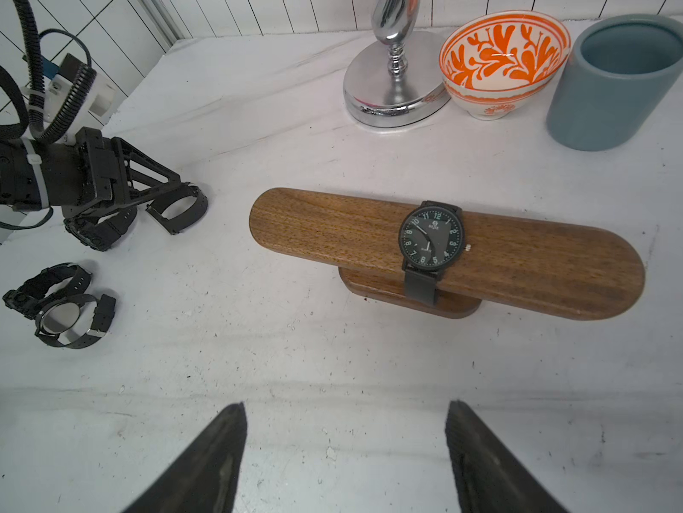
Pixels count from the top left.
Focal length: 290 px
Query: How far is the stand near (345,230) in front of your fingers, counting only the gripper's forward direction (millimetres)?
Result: around 163 millimetres
